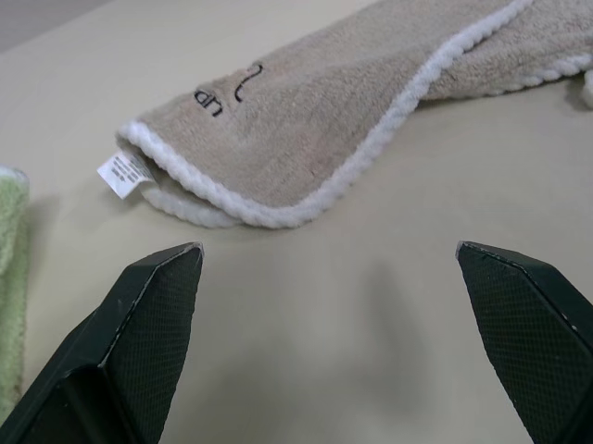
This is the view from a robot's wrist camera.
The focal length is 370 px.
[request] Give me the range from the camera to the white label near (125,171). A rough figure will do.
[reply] 7 in.
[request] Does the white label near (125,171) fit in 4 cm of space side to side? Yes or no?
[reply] Yes.
